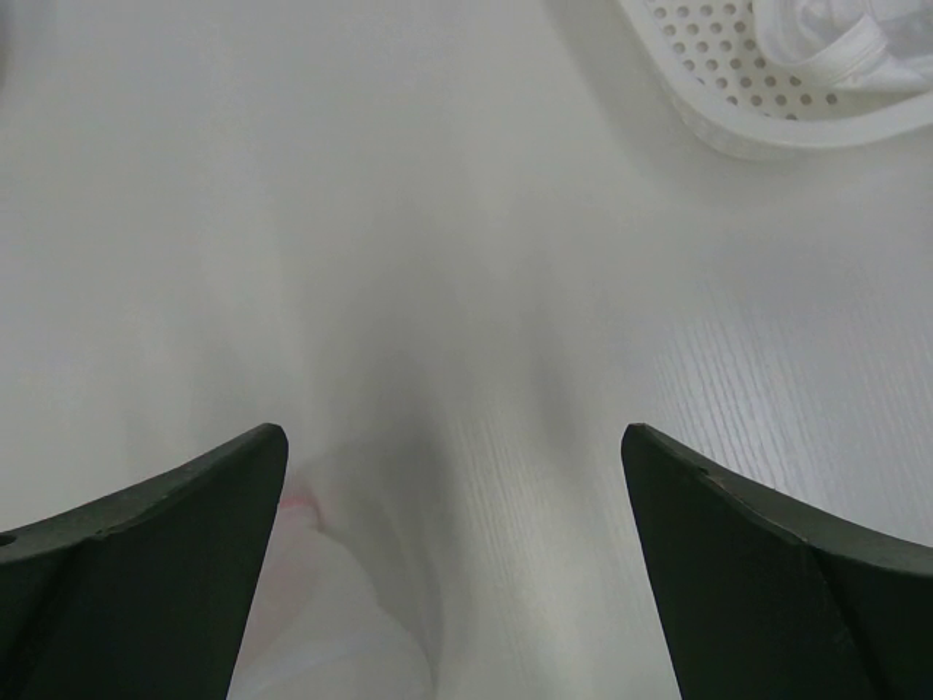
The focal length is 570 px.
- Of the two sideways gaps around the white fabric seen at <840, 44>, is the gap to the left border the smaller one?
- no
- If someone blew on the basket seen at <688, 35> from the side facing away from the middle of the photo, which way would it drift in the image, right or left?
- left
